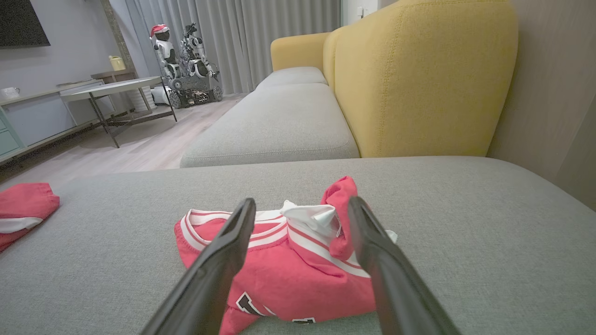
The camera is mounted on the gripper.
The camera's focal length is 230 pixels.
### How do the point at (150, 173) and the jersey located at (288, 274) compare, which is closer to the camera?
the jersey located at (288, 274)

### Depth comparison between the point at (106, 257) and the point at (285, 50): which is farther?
the point at (285, 50)

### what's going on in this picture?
a gripper is reaching toward a crumpled red and white garment on a grey sofa with a yellow backrest, with a table and some robot-like machines in the background.

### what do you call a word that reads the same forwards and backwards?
it's called a palindrome.

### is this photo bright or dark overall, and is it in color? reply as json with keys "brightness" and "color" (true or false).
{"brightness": "bright", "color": true}

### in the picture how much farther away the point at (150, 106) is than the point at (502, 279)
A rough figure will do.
approx. 2.80 m

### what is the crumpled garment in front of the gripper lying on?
the grey sofa seat

